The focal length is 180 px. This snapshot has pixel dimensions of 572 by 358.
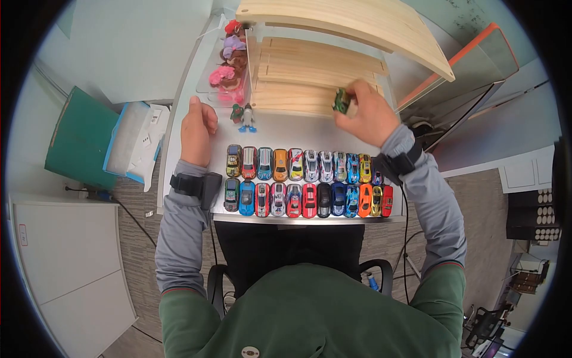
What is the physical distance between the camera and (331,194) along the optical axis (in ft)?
1.189

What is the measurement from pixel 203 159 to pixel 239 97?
5.77 inches

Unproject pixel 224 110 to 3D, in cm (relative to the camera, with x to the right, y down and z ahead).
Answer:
(-13.7, -15.9, 36.5)

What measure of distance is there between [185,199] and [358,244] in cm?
51.6

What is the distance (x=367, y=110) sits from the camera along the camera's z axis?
10.06 inches

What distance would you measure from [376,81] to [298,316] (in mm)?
568

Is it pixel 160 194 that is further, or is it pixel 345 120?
pixel 160 194

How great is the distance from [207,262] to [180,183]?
0.880 m

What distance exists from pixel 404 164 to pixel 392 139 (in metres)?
0.046

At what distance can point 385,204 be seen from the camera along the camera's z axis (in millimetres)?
368

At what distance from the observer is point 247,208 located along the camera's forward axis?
13.66 inches

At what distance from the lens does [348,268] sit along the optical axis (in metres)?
0.525

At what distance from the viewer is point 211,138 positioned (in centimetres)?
36.2

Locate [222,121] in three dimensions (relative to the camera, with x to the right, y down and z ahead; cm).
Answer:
(-14.0, -13.5, 36.6)

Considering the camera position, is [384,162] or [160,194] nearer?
[384,162]

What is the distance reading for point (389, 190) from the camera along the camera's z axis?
0.376 m

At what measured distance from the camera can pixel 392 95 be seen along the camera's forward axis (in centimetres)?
41.9

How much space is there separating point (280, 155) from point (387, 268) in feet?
1.622

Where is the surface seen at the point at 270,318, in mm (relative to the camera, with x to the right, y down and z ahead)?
(-27, 227, 245)

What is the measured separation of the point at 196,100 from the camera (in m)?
0.262
